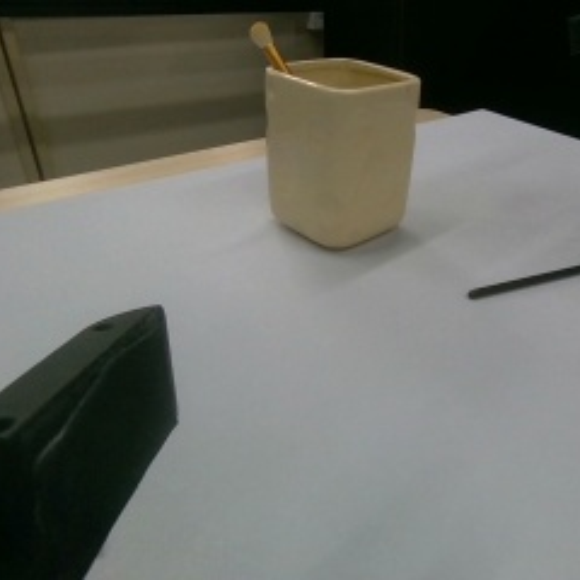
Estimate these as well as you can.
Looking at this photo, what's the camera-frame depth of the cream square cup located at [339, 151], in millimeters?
322 mm
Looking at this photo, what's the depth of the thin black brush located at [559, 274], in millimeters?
361 mm
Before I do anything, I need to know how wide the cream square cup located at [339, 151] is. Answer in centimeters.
9.9 cm
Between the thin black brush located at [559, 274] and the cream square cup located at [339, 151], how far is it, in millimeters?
171 mm
